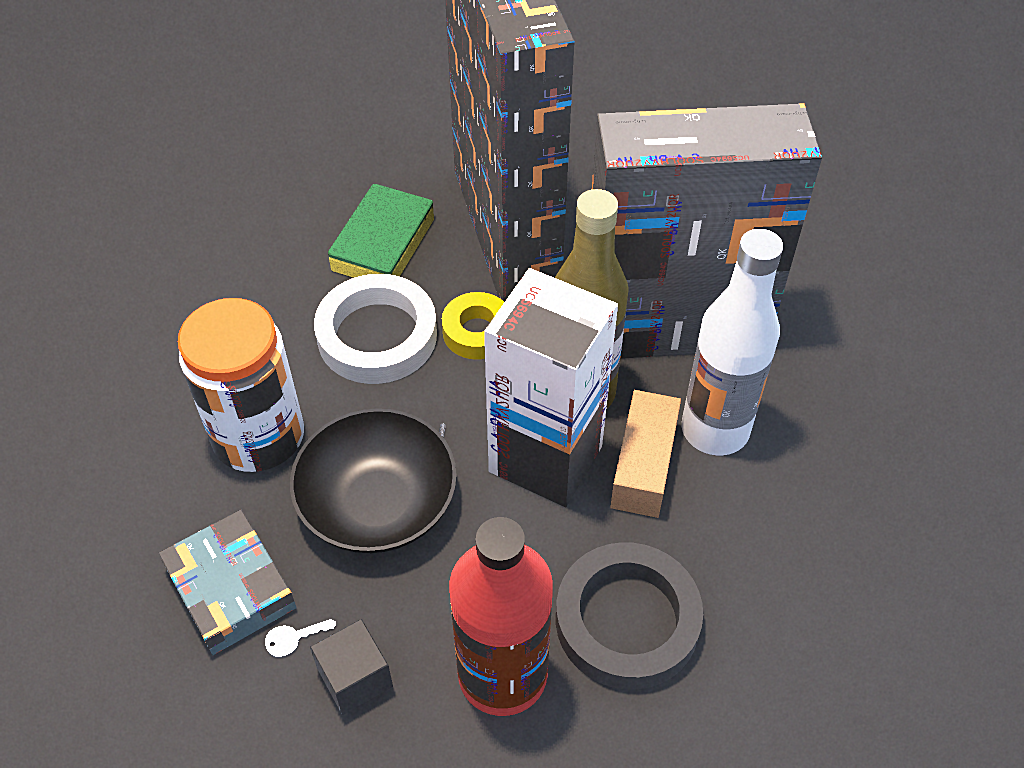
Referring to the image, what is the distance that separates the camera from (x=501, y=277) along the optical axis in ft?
3.469

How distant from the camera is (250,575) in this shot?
897mm

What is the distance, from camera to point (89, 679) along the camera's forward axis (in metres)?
0.878

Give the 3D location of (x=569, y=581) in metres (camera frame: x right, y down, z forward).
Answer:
(0.044, 0.152, 0.900)

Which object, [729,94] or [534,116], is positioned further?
[729,94]

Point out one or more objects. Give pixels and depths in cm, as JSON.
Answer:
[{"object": "key", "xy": [292, 637], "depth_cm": 89.5}]

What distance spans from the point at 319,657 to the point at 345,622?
6.4 centimetres

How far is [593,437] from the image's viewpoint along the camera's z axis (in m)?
0.953

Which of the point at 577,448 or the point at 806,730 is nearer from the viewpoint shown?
the point at 806,730

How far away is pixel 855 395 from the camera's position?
1.033 m

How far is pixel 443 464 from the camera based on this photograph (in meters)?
0.962

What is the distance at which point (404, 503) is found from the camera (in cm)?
96.4

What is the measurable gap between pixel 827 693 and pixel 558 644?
20.4 cm

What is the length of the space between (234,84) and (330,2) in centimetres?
17.3

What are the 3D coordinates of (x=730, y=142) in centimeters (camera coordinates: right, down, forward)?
(16.5, -18.3, 88.1)

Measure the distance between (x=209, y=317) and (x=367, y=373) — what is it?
0.561 ft

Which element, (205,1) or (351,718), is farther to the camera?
(205,1)

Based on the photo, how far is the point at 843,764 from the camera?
84.0 cm
